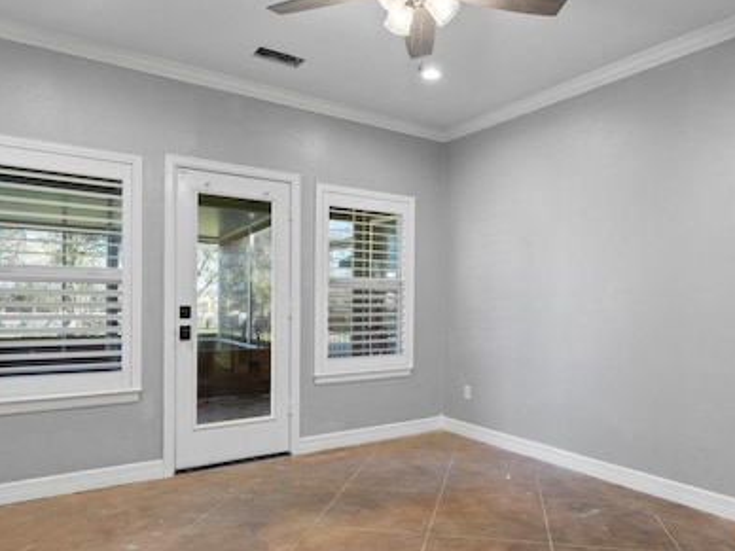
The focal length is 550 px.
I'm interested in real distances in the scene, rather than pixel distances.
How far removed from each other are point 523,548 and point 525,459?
61.5 inches

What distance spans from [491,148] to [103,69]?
2980mm

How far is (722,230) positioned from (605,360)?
1.16 meters

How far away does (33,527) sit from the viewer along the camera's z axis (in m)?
3.11

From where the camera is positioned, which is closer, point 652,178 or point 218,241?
point 652,178

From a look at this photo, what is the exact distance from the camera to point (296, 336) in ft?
14.7

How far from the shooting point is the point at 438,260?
5241 millimetres

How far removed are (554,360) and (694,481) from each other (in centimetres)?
127

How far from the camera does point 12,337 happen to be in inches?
139

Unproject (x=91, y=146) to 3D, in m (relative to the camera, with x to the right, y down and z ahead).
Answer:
(-1.77, -0.83, 3.81)

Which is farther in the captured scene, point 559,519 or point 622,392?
point 622,392

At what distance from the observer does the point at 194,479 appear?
3852mm

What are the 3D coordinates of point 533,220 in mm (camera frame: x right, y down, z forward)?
(1345, -438, 4325)

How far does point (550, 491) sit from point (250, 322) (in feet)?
8.17

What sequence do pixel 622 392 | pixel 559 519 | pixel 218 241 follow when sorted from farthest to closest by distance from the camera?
pixel 218 241 > pixel 622 392 > pixel 559 519

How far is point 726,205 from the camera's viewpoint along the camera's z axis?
120 inches

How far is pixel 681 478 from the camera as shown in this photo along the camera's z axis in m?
3.19

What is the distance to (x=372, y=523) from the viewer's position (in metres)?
3.04

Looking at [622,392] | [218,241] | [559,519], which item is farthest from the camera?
[218,241]

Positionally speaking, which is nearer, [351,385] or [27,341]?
[27,341]

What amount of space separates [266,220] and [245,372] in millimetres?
1186

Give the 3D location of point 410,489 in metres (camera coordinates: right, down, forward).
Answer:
(0.29, 1.41, 3.57)

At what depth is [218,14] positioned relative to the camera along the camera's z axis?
3314mm
